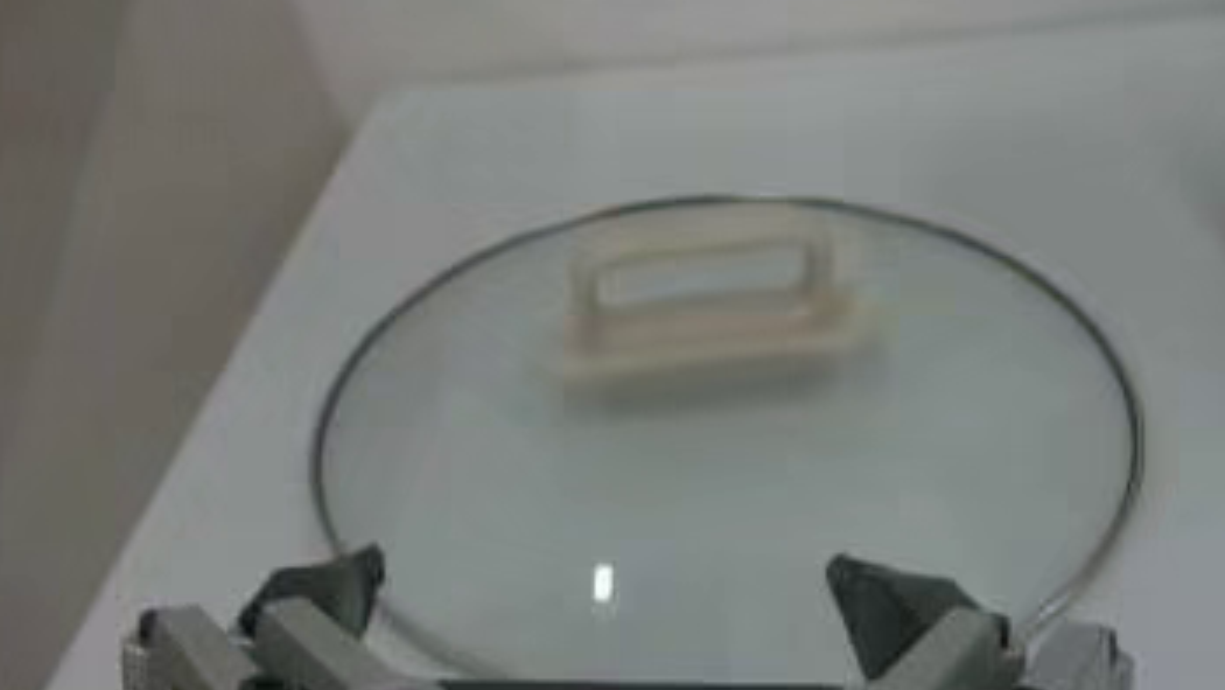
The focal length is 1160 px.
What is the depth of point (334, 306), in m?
0.49
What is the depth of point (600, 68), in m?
0.68
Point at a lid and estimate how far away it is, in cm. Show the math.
Location: (708, 394)
Opposite edges: (320, 432), (1139, 447)
Span in the image = √((1139 - 320)² + (447 - 432)²) = 819 px
Physical span ≈ 27.4 cm
Depth = focal length × physical span / span in the image = 1160 × 27.4 / 819 = 38.8 cm
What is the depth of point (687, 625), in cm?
32.6
